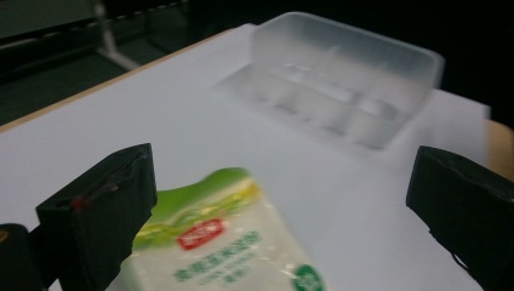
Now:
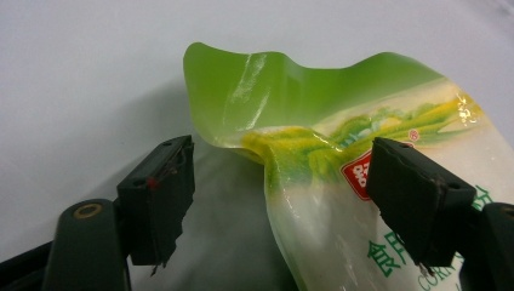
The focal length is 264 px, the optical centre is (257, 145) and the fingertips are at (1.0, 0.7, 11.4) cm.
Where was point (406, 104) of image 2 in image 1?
[220, 197]
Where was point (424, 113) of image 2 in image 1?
[230, 199]
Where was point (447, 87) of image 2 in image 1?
[244, 182]
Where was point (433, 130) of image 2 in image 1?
[234, 206]
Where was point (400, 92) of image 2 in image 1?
[218, 191]
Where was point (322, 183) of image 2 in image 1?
[158, 249]
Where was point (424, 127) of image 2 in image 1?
[226, 207]
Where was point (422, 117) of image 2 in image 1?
[228, 201]
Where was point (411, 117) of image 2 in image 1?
[219, 203]
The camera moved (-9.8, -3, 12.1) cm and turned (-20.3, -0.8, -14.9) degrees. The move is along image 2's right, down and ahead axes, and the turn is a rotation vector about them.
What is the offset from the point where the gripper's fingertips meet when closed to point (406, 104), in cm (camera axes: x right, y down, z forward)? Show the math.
In image 1: (220, 197)
Lens distortion: small
Without the rotation = (220, 197) rotated by (20.3, 0.8, 14.9) degrees = (224, 93)
Parallax in x = 224 - 406 = -182 px
Pixels from centre = 224 - 257 = -33 px
Depth = (focal length * move right - pixels from centre * move ahead) / parallax = (264 * (-9.8) - (-33) * 12.1) / (-182) = (-2587.2 - (-399.3)) / (-182) = -2187.9 / (-182) = 12.0 cm
Right of the camera = (x - centre x) * depth / focal length = (406 - 257) * 12.0 / 264 = 6.8 cm
Down from the camera = (y - centre y) * depth / focal length = (104 - 145) * 12.0 / 264 = -1.9 cm
Offset = (right, down, depth) - fingertips = (6.8, -1.9, 12.0) - (1.0, 0.7, 11.4) = (5.8, -2.6, 0.6) cm
Between the fingers? no
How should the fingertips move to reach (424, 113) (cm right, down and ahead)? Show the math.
In image 1: (230, 199)
Lens distortion: small
Without the rotation = (230, 199) rotated by (20.3, 0.8, 14.9) degrees = (233, 97)
Parallax in x = 233 - 424 = -191 px
Pixels from centre = 233 - 257 = -24 px
Depth = (focal length * move right - pixels from centre * move ahead) / parallax = (264 * (-9.8) - (-24) * 12.1) / (-191) = (-2587.2 - (-290.4)) / (-191) = -2296.8 / (-191) = 12.0 cm
Right of the camera = (x - centre x) * depth / focal length = (424 - 257) * 12.0 / 264 = 7.6 cm
Down from the camera = (y - centre y) * depth / focal length = (113 - 145) * 12.0 / 264 = -1.5 cm
Offset = (right, down, depth) - fingertips = (7.6, -1.5, 12.0) - (1.0, 0.7, 11.4) = (6.6, -2.2, 0.6) cm
Between the fingers? no
